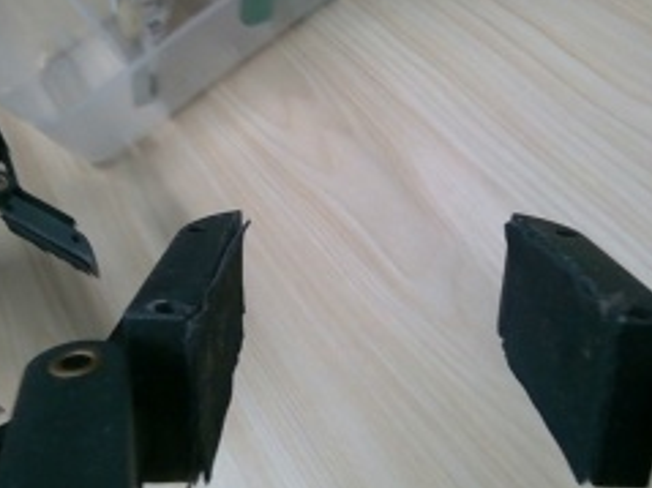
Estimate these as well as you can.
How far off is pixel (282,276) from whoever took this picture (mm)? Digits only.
281

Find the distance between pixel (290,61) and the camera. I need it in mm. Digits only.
345

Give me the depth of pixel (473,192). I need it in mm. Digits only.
274

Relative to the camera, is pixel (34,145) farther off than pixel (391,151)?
yes

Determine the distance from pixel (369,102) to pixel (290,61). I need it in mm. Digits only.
62

